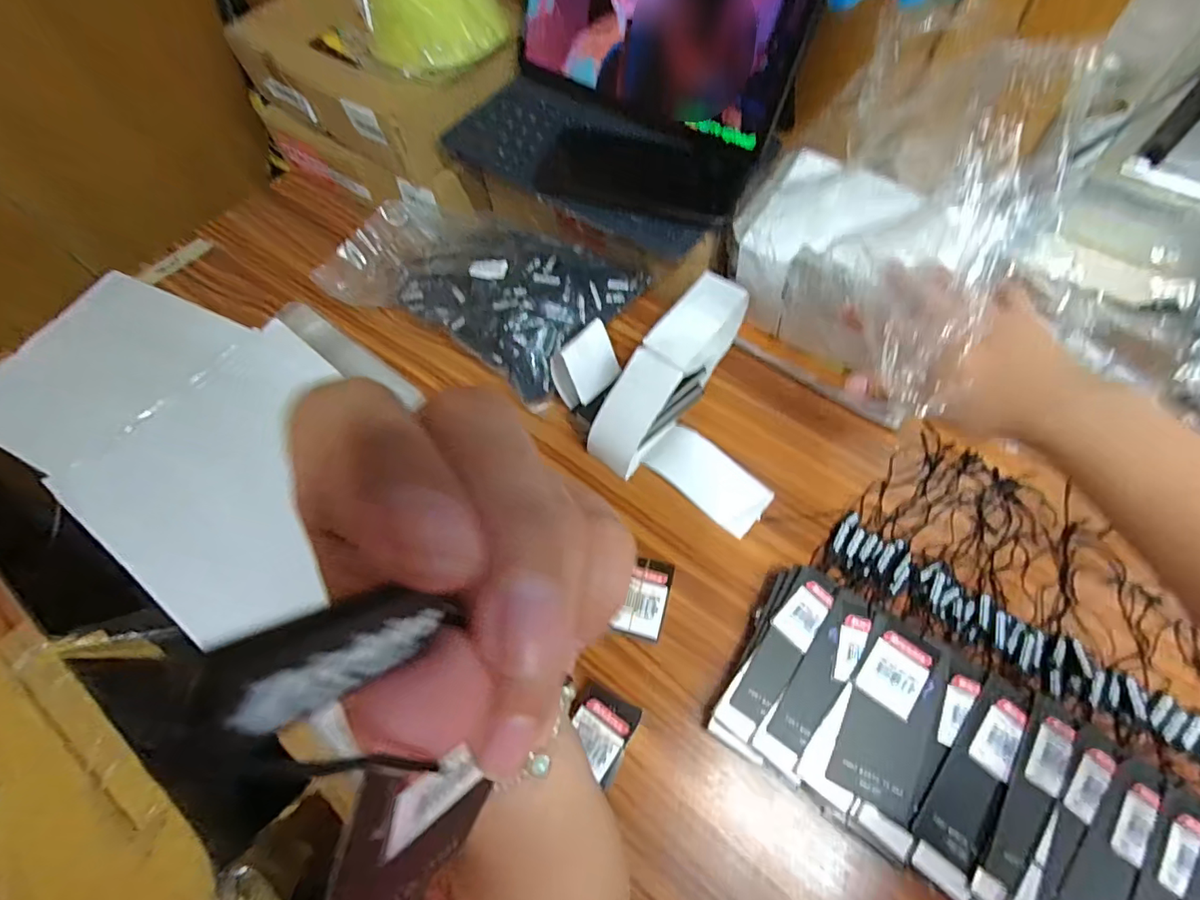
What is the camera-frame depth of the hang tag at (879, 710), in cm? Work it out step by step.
Edge pixels: (934, 645), (861, 800)
Real span across the view ≈ 10.7 cm
Span in pixels = sqrt((934 - 861)^2 + (800 - 645)^2) = 171 px
Focal length ≈ 540 px
Depth = focal length * real span / span in pixels = 540 * 10.7 / 171 = 33.8 cm
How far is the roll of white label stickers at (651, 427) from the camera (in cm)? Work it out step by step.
Edge pixels: (718, 275), (720, 527)
Real span across the view ≈ 20.4 cm
Span in pixels = sqrt((720 - 718)^2 + (527 - 275)^2) = 252 px
Depth = focal length * real span / span in pixels = 540 * 20.4 / 252 = 43.7 cm
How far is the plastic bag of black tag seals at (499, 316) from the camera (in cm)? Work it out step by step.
Edge pixels: (311, 275), (646, 286)
Real span across the view ≈ 32.0 cm
Span in pixels = sqrt((646 - 311)^2 + (286 - 275)^2) = 335 px
Depth = focal length * real span / span in pixels = 540 * 32.0 / 335 = 51.6 cm
